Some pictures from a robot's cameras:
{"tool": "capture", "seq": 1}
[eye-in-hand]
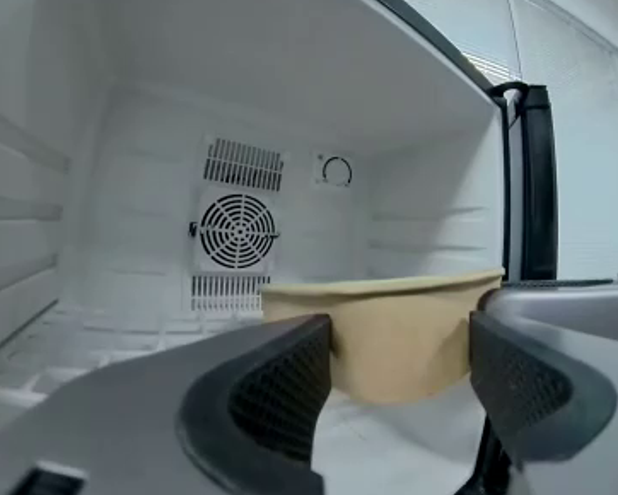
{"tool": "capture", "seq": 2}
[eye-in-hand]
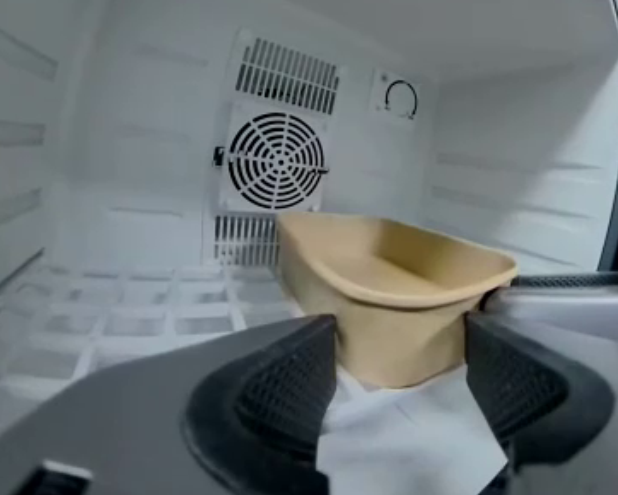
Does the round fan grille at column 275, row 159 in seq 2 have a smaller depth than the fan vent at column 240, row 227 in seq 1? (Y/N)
Y
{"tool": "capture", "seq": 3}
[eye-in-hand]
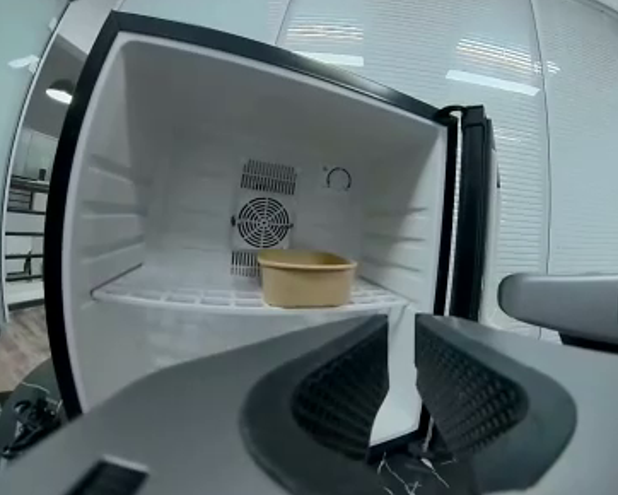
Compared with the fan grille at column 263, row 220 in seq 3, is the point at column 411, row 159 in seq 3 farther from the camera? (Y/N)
N
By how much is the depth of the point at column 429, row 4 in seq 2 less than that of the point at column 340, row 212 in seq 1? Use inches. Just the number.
9.4
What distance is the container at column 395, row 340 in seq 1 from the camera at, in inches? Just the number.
3.3
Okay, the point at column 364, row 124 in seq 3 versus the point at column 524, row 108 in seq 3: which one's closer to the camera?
point at column 364, row 124 in seq 3
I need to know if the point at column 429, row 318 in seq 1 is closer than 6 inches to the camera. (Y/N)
Y
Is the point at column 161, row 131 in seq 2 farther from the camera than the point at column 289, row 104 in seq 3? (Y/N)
N
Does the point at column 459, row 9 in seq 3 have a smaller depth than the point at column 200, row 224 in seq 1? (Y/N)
N
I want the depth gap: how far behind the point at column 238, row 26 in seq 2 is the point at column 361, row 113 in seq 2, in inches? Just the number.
2.4
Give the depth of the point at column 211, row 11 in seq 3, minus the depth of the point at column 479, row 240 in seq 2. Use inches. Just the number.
26.5
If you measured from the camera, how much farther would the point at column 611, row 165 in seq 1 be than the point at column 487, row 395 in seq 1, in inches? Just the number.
21.6
